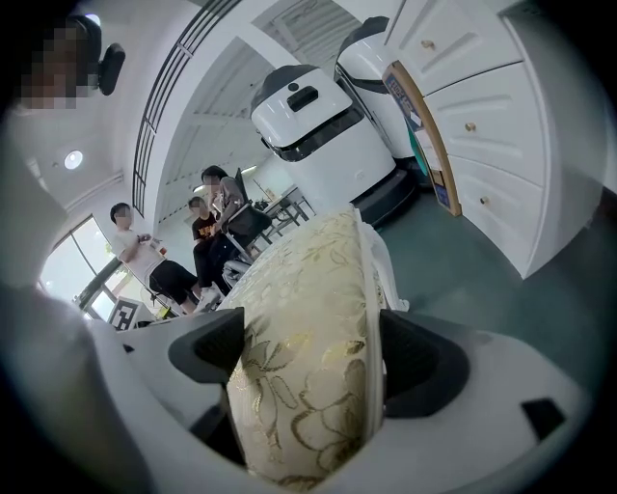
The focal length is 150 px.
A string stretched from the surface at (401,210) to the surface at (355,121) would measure 0.591 metres.
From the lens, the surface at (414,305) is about 0.449 metres away.
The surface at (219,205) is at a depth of 1.221 metres.
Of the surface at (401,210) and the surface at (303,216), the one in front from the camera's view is the surface at (401,210).
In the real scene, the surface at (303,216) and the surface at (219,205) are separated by 1.152 metres, point to point.
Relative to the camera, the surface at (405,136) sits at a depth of 0.632 metres.
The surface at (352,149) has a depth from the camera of 0.686 metres.
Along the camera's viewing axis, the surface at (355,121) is 0.633 metres out.
